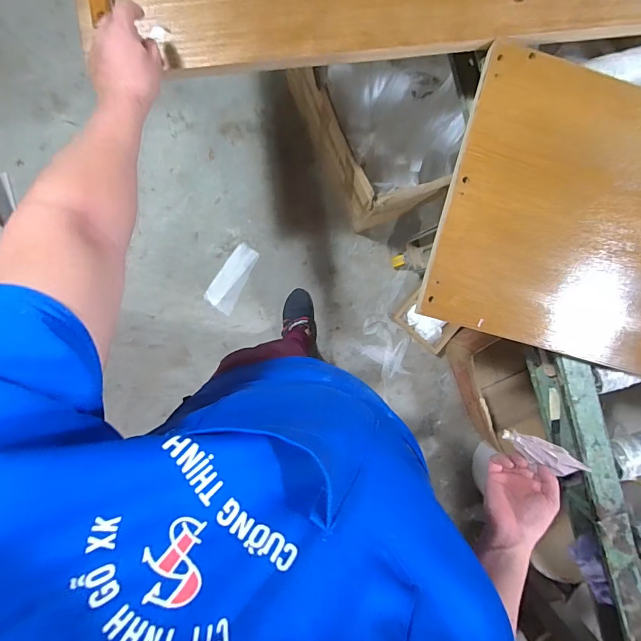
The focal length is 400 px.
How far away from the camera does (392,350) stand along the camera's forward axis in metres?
1.337

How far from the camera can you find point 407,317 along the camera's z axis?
4.126ft

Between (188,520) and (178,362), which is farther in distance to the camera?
(178,362)

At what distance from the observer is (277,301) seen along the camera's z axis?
4.332 feet

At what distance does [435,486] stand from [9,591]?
1413mm

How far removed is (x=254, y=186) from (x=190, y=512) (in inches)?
49.98

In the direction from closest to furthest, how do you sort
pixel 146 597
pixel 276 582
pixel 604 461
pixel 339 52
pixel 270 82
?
pixel 146 597
pixel 276 582
pixel 339 52
pixel 604 461
pixel 270 82

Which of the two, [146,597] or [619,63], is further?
[619,63]

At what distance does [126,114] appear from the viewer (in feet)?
1.314

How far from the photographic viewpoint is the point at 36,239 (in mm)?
266

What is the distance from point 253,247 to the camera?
129.6 centimetres

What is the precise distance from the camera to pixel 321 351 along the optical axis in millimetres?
1325

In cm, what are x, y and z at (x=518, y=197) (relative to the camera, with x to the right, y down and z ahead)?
(28.6, -17.8, 55.8)

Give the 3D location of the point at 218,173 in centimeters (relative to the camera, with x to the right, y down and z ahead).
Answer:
(-33.2, -48.5, 131.3)

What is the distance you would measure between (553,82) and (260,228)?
920 mm

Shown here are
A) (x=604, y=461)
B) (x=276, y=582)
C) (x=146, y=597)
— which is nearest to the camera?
(x=146, y=597)

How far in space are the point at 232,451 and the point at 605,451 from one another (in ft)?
2.208

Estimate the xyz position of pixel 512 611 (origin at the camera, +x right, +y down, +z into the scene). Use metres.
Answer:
(0.214, 0.324, 0.441)

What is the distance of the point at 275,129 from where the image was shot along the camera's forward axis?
4.211 ft

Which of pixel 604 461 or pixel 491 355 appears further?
pixel 491 355

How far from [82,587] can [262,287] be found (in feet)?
3.941

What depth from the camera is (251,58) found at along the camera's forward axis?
1.775 ft

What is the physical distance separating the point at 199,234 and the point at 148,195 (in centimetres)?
19.1
